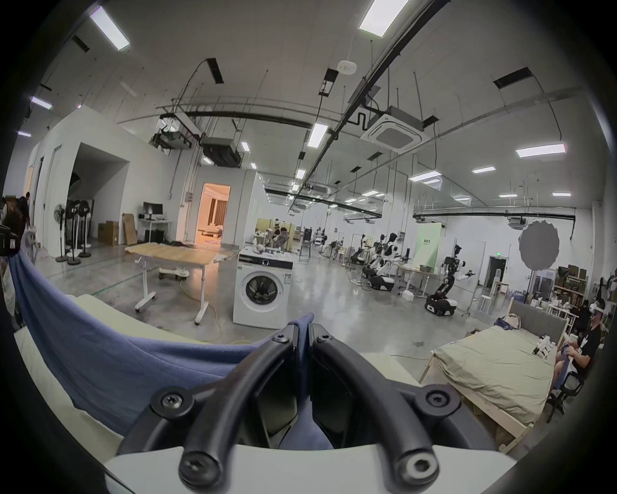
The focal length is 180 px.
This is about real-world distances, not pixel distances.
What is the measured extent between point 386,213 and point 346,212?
7.121 feet

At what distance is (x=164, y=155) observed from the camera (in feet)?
14.591

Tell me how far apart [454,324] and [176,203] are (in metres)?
8.421

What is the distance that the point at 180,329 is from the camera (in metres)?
1.443

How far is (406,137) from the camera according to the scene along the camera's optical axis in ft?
8.852

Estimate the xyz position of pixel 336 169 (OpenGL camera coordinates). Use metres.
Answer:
(1.508, 4.171, -9.115)

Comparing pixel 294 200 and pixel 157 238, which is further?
pixel 294 200

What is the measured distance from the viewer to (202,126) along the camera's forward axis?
4.663m

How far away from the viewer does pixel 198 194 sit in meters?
5.974

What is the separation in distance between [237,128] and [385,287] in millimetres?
8390

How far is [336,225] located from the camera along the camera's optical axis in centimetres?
851.8

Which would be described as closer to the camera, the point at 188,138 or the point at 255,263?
the point at 255,263

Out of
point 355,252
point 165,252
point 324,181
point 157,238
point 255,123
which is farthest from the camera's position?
point 324,181

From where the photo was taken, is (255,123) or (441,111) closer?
(441,111)

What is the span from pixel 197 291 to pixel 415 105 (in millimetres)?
6615

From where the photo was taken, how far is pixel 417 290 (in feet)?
16.256

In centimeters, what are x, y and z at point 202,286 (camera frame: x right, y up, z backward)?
(-117.8, -43.6, -179.1)

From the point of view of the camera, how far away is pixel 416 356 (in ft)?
5.512

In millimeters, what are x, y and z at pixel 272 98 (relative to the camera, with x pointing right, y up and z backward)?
(-1133, 4739, -4473)

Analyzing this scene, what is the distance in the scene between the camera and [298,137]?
7071mm

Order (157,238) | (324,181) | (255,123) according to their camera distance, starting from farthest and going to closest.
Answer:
(324,181) → (255,123) → (157,238)

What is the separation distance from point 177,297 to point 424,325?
154.51 inches

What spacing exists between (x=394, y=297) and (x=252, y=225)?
5760mm
